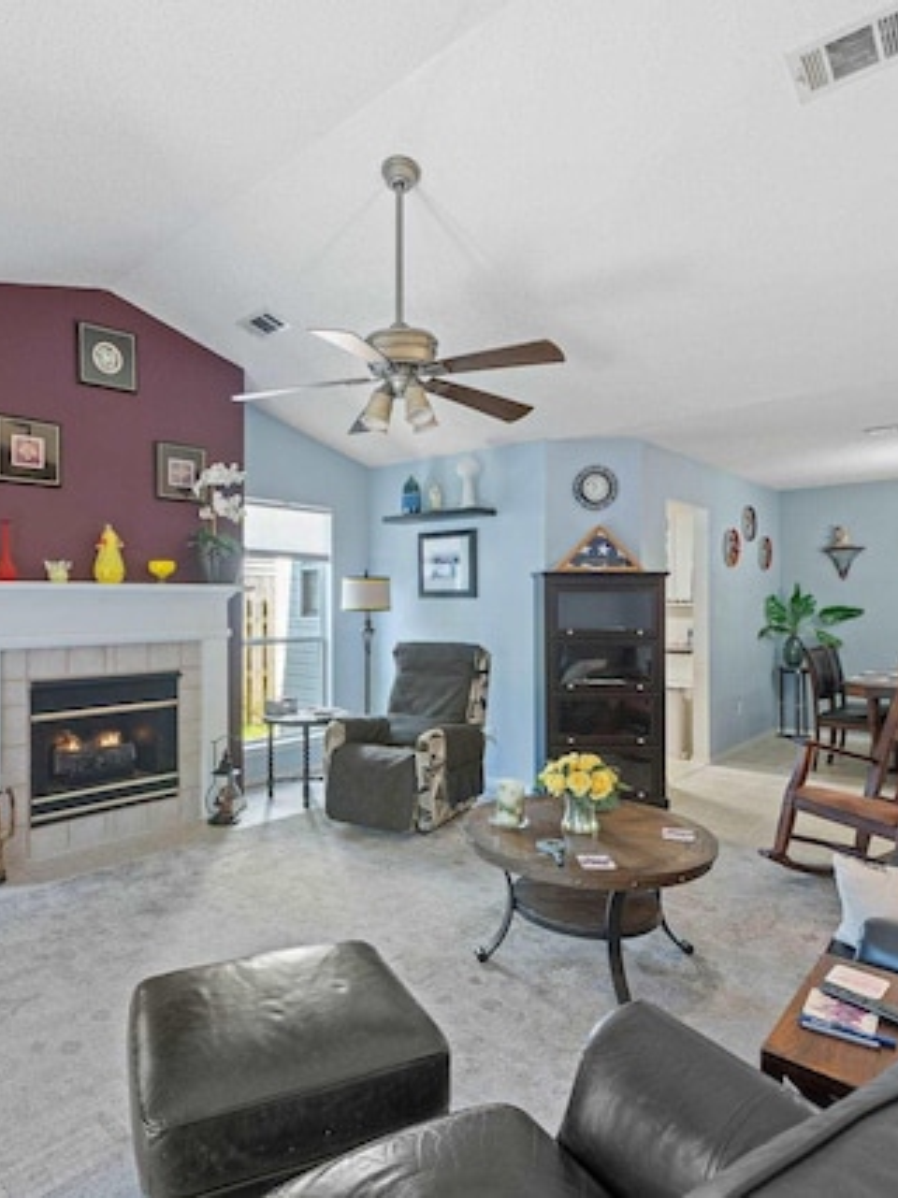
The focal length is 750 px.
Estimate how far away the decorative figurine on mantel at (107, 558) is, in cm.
408.6
